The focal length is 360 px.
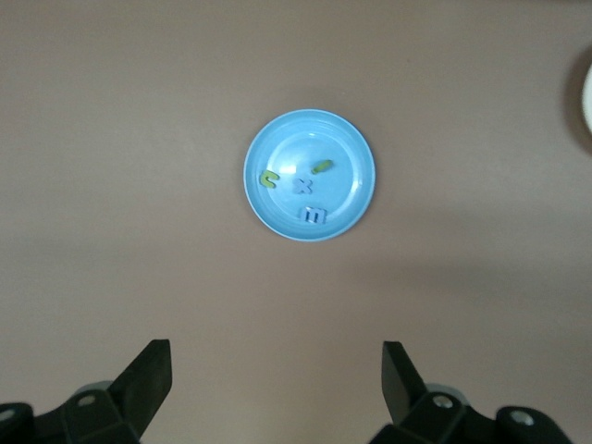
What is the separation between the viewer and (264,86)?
55.7 cm

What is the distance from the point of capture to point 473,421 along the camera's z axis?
102mm

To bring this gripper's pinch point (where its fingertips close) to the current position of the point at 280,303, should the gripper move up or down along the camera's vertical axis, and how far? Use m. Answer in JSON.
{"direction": "down", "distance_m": 0.067}

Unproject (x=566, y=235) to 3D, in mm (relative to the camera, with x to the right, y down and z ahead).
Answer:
(412, 14, 547)

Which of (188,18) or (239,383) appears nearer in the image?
(188,18)

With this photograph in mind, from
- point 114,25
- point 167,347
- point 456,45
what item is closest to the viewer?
point 167,347

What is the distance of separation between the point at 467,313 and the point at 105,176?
2.081 ft

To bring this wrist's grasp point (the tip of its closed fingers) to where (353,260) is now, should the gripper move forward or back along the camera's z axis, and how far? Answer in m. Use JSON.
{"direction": "forward", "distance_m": 0.414}

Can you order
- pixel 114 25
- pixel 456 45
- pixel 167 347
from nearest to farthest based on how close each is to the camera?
pixel 167 347
pixel 456 45
pixel 114 25

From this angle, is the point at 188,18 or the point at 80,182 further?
the point at 80,182

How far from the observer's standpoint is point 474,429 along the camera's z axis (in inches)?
3.91

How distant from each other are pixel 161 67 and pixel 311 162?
28.2 cm

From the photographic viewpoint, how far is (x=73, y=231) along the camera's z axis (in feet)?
2.002

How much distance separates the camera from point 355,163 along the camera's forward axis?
1.813 ft

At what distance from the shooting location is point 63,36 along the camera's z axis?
1.875 feet

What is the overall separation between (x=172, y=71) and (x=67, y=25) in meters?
0.187

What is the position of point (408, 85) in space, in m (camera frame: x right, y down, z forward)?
(0.166, -0.213, 0.540)

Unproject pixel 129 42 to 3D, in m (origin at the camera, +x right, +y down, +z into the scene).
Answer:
(-0.270, -0.292, 0.565)

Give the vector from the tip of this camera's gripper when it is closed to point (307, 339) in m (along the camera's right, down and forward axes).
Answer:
(0.025, 0.129, 0.436)

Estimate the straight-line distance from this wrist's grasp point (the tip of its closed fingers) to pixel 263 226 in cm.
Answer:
42.7

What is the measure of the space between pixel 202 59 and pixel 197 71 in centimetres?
2.0

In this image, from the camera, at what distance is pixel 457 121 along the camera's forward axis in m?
0.541

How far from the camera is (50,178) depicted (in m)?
0.602

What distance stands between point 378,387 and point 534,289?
0.295 metres

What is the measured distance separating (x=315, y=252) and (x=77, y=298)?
42.7cm

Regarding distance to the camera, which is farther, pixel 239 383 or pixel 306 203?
pixel 239 383

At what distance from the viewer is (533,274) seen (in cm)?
55.9
